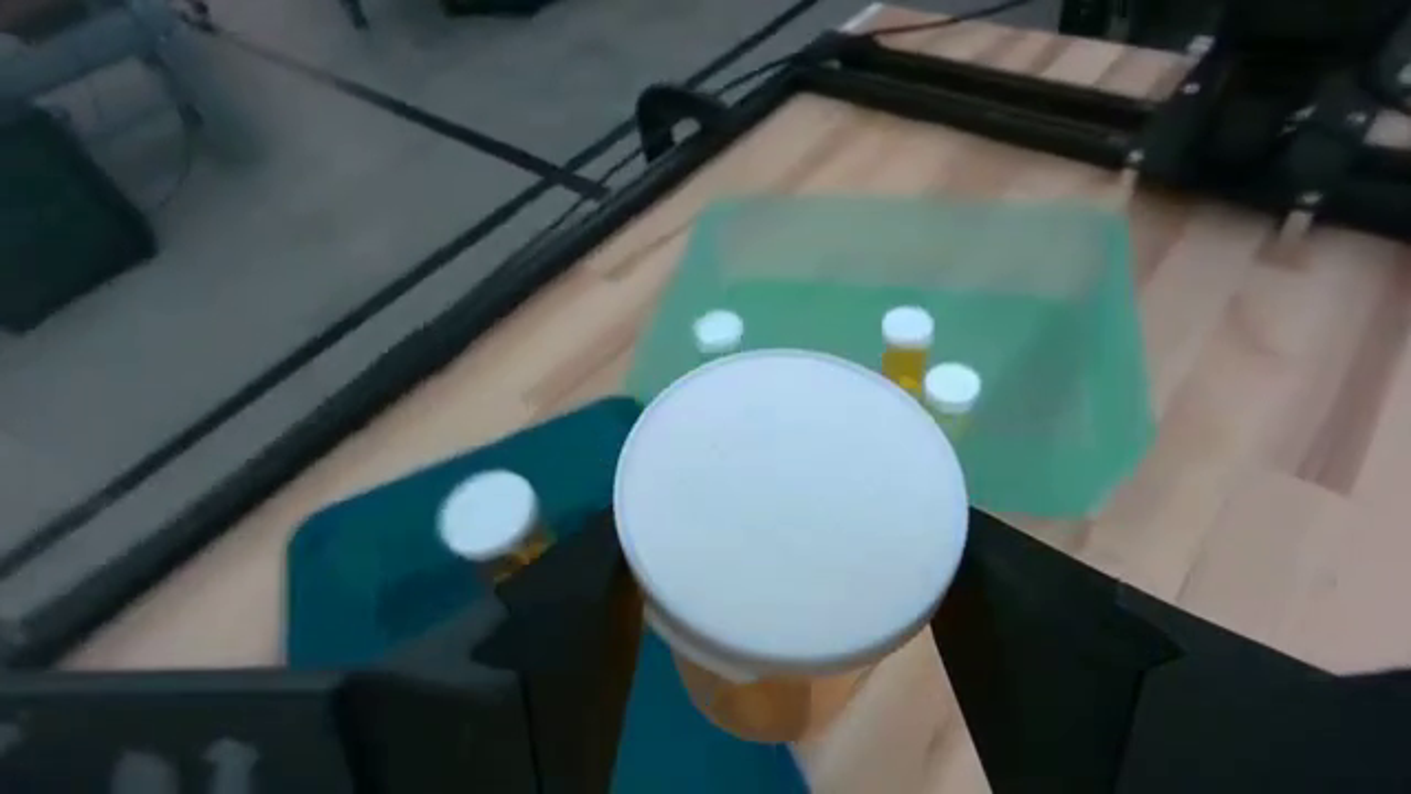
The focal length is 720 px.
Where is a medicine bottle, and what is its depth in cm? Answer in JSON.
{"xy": [788, 530], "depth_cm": 8.7}
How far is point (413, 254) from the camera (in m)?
2.167
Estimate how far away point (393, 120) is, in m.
2.754
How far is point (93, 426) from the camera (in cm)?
186.8
